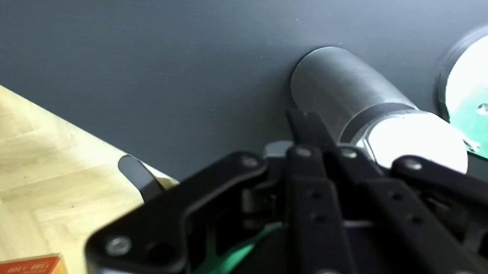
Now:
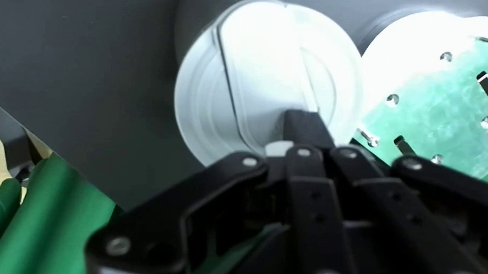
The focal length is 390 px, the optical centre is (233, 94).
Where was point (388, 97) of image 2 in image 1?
[479, 107]
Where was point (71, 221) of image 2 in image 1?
hidden
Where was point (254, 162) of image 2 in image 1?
on the gripper
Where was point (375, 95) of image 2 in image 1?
[467, 108]
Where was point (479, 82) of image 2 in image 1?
out of view
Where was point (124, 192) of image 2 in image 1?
hidden
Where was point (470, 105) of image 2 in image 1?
out of view
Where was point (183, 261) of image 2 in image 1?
on the gripper
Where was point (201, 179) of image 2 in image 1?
on the gripper
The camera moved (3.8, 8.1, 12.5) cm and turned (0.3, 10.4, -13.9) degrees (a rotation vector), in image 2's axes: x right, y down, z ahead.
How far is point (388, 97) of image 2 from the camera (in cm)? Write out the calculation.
Match in image 1: (479, 107)
Lens distortion: small
With the camera's turn undone = (479, 107) rotated by (-0.3, -10.4, 13.9) degrees = (381, 153)
Disparity in y = 153 - 97 = 56 px
Pixels from centre = 153 - 94 = 59 px
Depth = (focal length * move down - pixels from centre * move ahead) / disparity = (390 * 8.1 - 59 * 12.5) / 56 = (3159 - 737.5) / 56 = 2421.5 / 56 = 43.2 cm
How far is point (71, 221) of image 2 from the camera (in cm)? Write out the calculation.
Match in image 1: hidden, so can't triangulate
Depth by eye ~ 63.9 cm
